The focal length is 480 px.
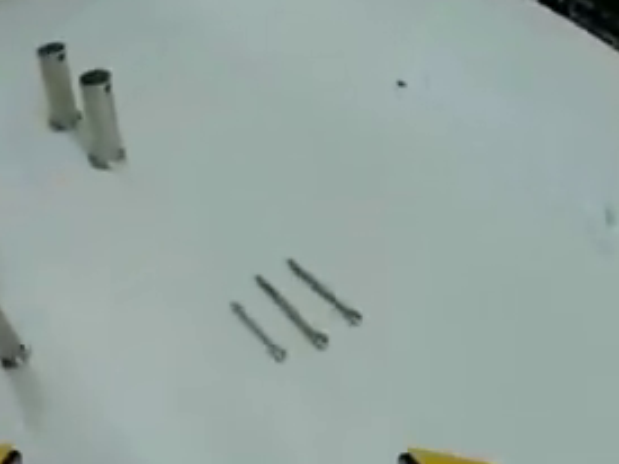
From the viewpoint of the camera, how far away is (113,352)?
0.678 feet

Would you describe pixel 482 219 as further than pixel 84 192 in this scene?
Yes

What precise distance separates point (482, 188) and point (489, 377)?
152 mm

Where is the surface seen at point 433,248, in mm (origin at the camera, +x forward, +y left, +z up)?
(290, -77, -10)

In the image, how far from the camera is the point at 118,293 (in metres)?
0.228

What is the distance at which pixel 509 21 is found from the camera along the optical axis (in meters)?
0.637

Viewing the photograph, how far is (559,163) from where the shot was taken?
1.279 feet

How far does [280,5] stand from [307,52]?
0.396 feet

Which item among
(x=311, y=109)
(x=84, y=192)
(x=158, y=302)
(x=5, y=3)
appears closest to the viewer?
(x=158, y=302)

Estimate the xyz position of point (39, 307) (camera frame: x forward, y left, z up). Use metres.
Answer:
(0.213, 0.136, -0.039)

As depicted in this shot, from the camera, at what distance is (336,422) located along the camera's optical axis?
20.7 cm

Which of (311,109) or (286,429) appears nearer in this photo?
(286,429)

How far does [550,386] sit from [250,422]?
171mm

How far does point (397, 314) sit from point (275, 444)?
0.318ft

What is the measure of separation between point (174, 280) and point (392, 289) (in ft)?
0.392

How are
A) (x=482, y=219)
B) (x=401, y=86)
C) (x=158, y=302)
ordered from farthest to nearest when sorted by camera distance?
(x=401, y=86), (x=482, y=219), (x=158, y=302)

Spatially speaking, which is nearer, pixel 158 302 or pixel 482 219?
pixel 158 302

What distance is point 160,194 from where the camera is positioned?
0.916 ft

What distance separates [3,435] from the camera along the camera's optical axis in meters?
0.166

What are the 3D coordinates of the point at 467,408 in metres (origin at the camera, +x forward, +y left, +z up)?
(0.222, -0.084, -0.086)

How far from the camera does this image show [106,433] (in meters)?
0.180

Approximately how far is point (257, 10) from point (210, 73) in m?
0.157

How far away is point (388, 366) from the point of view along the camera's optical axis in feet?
0.759
